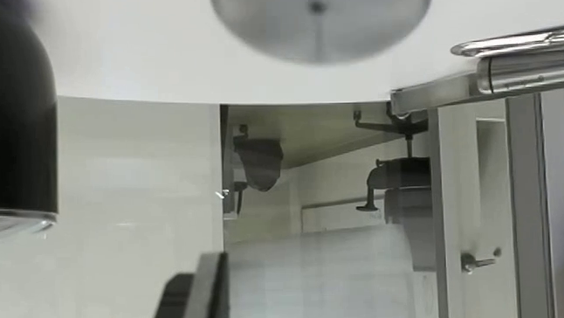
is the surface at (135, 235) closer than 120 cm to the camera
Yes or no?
no
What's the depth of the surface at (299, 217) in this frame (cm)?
387.7 cm
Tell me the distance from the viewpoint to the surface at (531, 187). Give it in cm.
83.4 cm
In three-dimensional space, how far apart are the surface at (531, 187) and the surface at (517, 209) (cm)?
4.1 cm
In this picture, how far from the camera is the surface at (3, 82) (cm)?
28.8 cm
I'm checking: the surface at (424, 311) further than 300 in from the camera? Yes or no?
no
